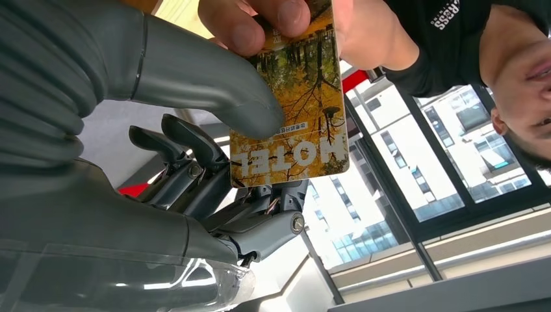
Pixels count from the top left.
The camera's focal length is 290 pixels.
Seen from the camera, the surface at (511, 268) lies at a depth of 2.62 metres.
The surface at (424, 234) is at a depth of 3.03 metres.
Seen from the camera, the surface at (518, 281) lies at a depth of 2.58 metres.
The distance between the lens and the surface at (493, 276) is 2.69 metres.
Relative to the camera, the surface at (259, 294) sits at a depth of 3.09 metres.
The estimated distance from the surface at (265, 296) to the surface at (424, 234) is 1.81 metres.
